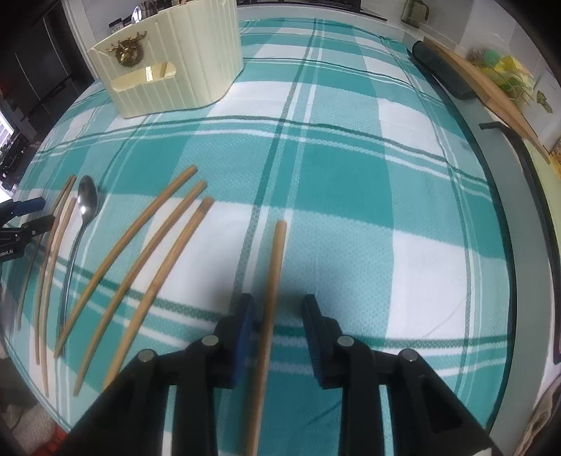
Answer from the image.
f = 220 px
Question: What depth does the camera see point (198, 172) at, in inches?
Answer: about 6.3 inches

Question: What's the z-distance of point (403, 144) from the camera, in inches?
Answer: about 6.7 inches

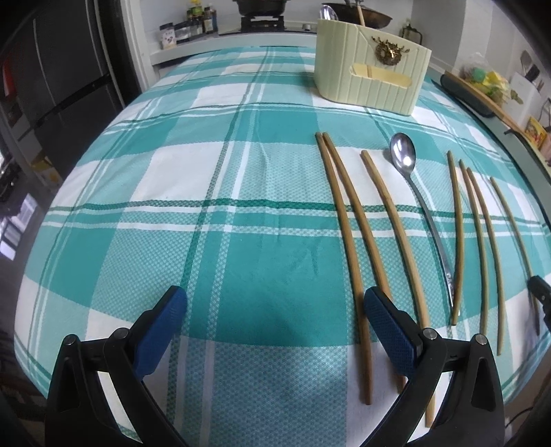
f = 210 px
Question: What depth does the camera see point (225, 353) at, in inches?
Answer: about 3.9 inches

Question: What's the z-distance of point (373, 368) from the camera, in inches?
Answer: about 3.5 inches

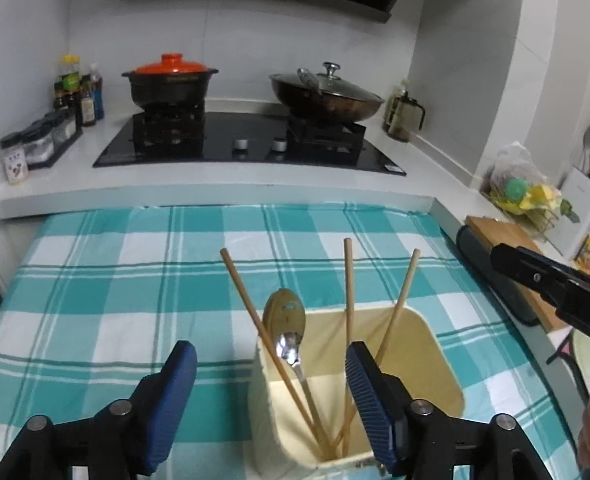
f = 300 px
Question: What depth does the camera see point (105, 351) at, in inches?
Answer: about 11.6 inches

Question: What's the z-distance of point (152, 235) from the camera, in inches?
Answer: about 18.8 inches

